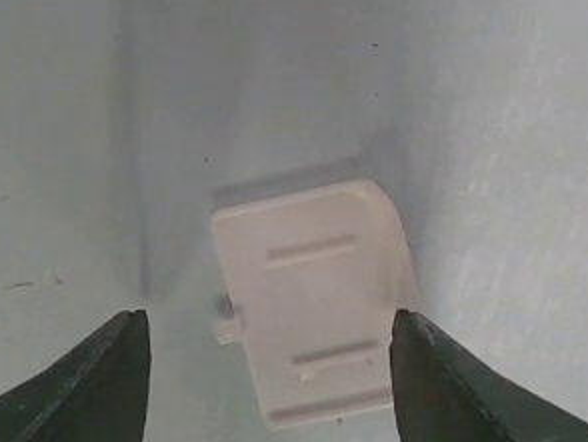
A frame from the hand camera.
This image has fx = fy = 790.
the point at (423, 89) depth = 0.14 meters
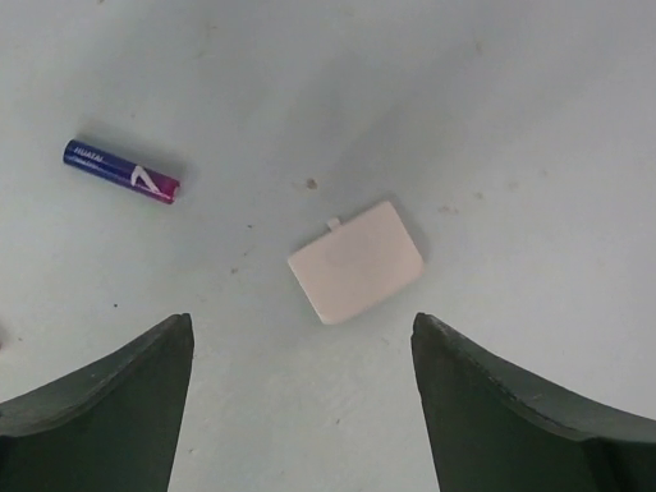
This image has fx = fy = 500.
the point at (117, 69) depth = 0.19 meters
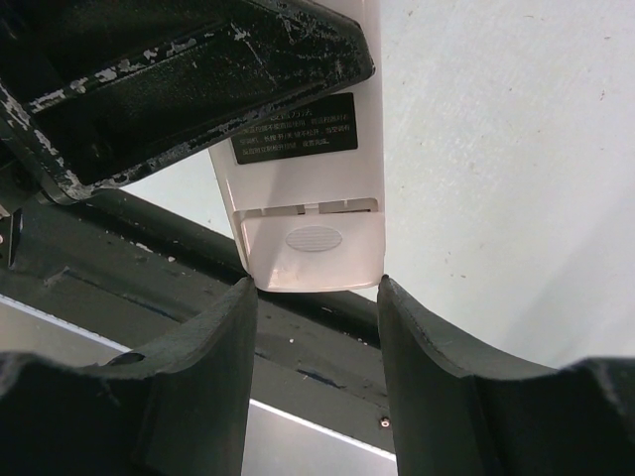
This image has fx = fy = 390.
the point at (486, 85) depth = 0.25 meters
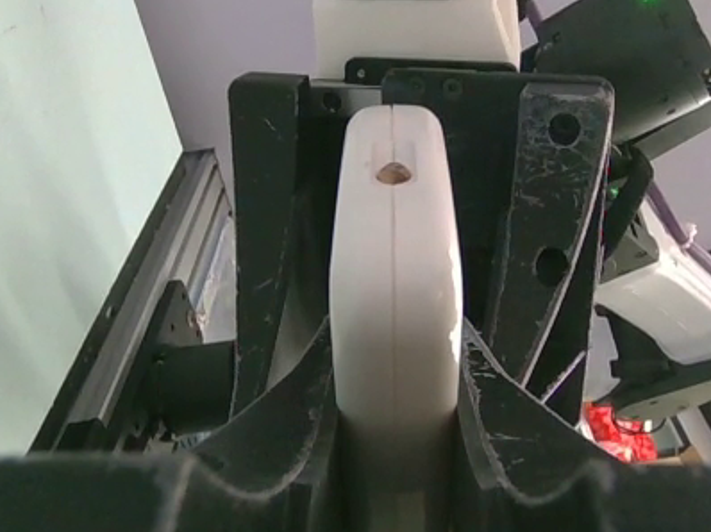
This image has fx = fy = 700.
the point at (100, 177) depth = 0.49 meters
